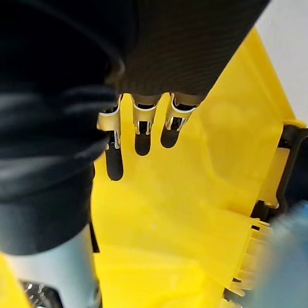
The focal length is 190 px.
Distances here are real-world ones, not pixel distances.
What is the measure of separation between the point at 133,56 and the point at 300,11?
0.50 m

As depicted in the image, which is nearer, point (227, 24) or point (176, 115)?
point (227, 24)

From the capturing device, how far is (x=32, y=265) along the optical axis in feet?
0.19

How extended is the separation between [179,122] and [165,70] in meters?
0.07

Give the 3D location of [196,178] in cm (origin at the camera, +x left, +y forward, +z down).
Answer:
(-5.8, 28.0, 3.5)

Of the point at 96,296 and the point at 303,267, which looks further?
the point at 303,267

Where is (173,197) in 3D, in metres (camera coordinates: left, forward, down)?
(-0.026, 0.263, 0.060)

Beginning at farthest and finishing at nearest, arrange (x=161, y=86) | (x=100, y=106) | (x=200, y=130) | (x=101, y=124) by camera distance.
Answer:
(x=200, y=130) > (x=101, y=124) > (x=161, y=86) > (x=100, y=106)

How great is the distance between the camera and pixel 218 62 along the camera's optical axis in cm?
7.8

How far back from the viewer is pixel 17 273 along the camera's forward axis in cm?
5.9

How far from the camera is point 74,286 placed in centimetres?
6.8

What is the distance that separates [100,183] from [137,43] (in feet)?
0.55

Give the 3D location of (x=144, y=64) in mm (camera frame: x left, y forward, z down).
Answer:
(4, 71, -32)

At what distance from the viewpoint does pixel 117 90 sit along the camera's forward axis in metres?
0.07

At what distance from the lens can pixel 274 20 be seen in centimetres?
34.8

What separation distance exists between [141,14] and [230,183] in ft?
1.00

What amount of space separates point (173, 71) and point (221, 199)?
27.7 cm

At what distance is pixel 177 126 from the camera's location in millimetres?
149

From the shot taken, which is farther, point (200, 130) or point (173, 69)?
point (200, 130)

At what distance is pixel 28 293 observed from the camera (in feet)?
0.20

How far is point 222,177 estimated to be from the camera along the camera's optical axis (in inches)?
12.15

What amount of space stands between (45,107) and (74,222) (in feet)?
0.12

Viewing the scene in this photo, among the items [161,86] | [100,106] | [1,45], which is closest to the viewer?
[1,45]
